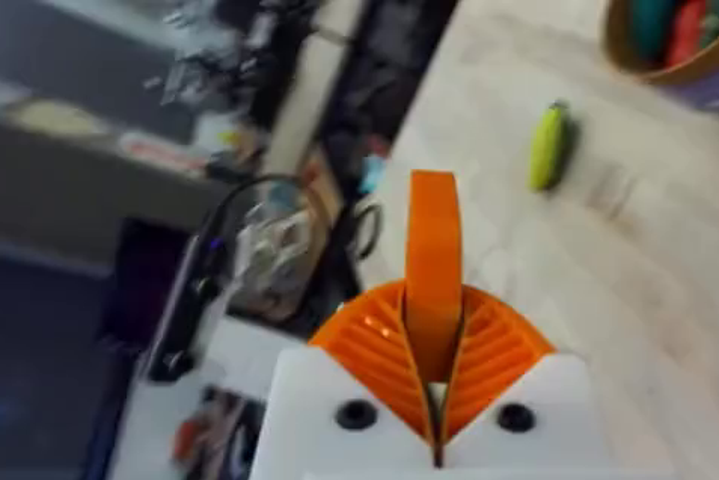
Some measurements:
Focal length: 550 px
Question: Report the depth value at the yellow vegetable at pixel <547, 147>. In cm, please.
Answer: Its depth is about 53.8 cm.

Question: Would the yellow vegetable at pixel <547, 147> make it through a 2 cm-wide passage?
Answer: No.

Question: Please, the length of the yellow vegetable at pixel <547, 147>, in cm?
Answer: It's about 9.2 cm long.

